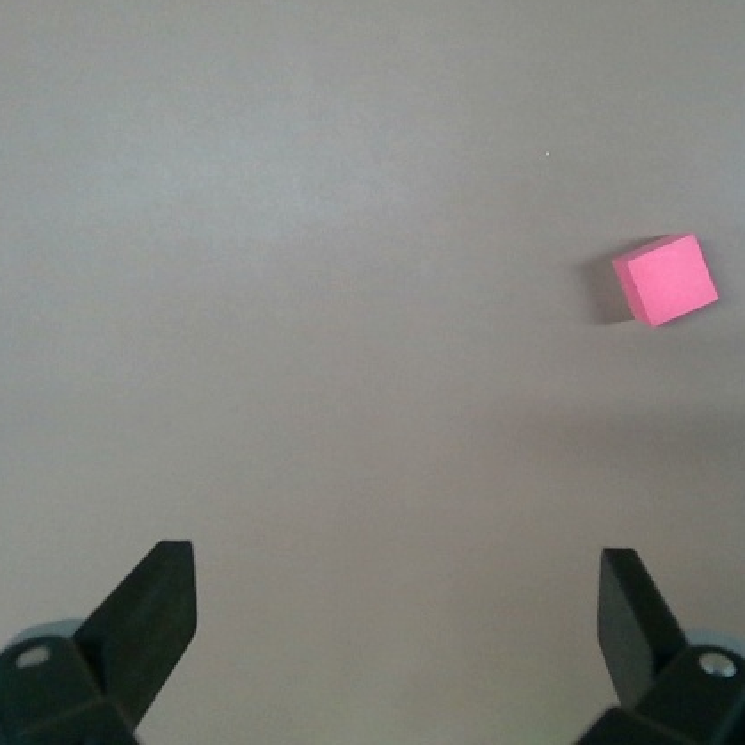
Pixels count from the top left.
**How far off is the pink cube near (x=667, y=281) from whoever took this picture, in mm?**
570 mm

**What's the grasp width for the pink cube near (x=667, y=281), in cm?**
7 cm

